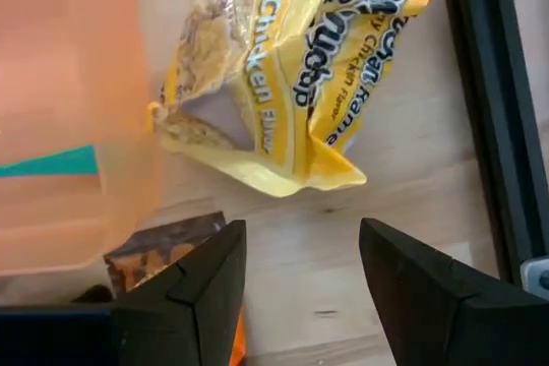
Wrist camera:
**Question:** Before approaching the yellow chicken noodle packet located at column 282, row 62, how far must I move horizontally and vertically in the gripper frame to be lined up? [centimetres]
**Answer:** Left by 0.9 centimetres, then up by 5.4 centimetres.

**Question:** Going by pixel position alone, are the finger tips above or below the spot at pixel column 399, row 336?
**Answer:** Above.

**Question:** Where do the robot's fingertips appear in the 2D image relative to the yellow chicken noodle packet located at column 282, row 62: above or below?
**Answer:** Below.

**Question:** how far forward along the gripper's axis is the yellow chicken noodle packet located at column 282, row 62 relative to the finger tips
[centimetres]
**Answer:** 4.2 centimetres.

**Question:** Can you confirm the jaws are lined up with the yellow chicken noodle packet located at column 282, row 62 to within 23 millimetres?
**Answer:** No.

